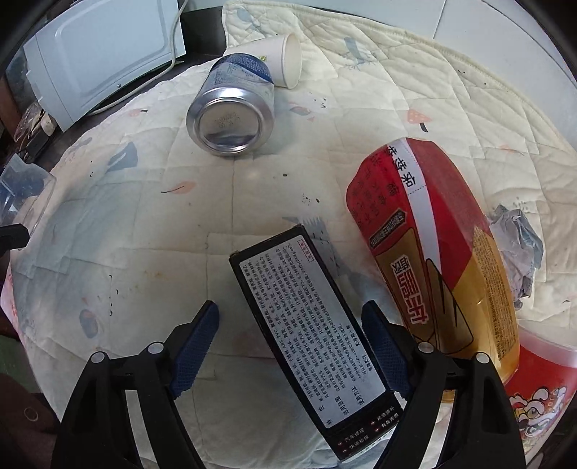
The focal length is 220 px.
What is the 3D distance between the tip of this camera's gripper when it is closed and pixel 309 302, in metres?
0.029

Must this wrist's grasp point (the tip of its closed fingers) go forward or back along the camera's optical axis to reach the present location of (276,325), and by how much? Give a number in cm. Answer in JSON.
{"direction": "back", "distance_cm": 3.0}

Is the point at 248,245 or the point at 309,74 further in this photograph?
the point at 309,74

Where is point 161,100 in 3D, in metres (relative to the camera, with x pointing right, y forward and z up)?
(-0.167, 0.211, 0.191)

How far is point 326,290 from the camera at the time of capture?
106 millimetres

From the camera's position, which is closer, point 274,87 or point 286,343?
point 286,343

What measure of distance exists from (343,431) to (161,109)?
1.116ft

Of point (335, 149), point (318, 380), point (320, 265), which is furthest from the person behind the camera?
point (335, 149)

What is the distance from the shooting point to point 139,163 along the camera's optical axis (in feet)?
0.533

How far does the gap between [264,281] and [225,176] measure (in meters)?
0.094

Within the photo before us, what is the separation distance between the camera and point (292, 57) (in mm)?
197

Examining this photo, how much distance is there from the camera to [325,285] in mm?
107

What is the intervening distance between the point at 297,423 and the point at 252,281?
0.280 feet

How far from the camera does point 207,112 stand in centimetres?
12.1

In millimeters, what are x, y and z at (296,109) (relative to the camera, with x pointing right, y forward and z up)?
(9, 200, 141)

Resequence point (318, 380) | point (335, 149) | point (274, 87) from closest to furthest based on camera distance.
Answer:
1. point (318, 380)
2. point (335, 149)
3. point (274, 87)

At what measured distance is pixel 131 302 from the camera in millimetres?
115

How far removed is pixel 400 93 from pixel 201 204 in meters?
0.239

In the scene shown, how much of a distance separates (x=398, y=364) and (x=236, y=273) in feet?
0.278

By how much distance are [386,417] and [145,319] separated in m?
0.149

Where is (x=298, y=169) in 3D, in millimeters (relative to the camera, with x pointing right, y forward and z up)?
(8, 164, 58)

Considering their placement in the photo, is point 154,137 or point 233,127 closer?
point 233,127

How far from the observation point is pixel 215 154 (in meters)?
0.162

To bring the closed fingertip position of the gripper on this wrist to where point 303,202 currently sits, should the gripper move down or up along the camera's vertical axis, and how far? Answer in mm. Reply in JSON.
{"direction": "up", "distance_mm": 66}

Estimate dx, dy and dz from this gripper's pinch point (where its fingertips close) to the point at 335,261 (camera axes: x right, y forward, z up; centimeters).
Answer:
(2.8, 0.6, 2.7)

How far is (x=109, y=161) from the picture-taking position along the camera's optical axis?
165 millimetres

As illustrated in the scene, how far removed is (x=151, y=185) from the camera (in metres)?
0.152
